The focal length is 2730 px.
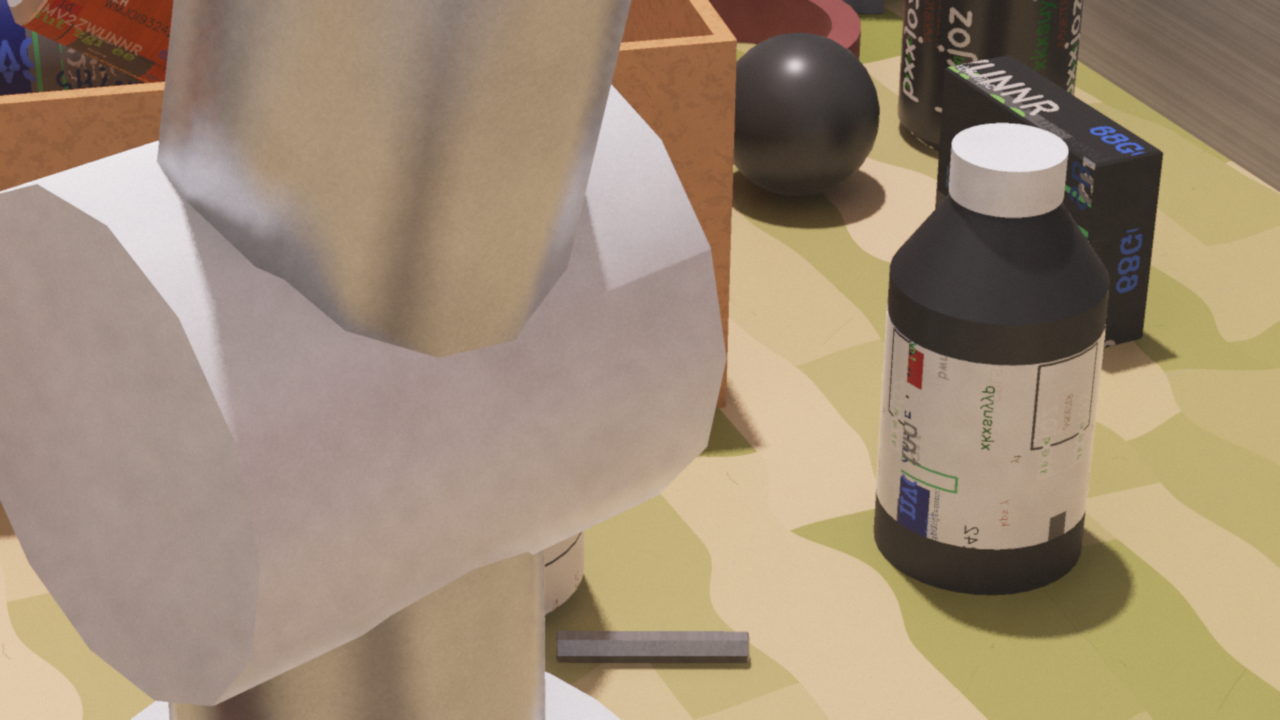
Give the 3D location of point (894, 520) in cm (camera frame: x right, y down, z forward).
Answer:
(7.0, 4.4, 74.8)

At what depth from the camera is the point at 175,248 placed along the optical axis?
484 millimetres

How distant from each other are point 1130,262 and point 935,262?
0.161 m

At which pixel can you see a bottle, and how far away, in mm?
(991, 374), 709 mm

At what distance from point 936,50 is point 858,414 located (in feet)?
0.639

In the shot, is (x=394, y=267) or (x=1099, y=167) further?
(x=1099, y=167)

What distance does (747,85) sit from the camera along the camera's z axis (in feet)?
3.059

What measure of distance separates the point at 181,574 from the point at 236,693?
27mm

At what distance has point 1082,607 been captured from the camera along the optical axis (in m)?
0.738

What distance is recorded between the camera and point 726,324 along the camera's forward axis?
0.816 metres

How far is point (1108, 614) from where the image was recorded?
2.412 ft

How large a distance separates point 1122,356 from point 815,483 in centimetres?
12.8

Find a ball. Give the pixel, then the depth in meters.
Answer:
[802, 114], 0.924 meters

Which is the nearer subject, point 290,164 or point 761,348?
point 290,164

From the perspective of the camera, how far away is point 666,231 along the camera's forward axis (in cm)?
53.5

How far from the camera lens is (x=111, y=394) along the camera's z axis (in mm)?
503

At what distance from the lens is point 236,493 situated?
1.571 feet

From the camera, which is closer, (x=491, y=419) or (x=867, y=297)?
(x=491, y=419)

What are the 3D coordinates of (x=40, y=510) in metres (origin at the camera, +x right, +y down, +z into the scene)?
(-0.119, 0.030, 0.543)
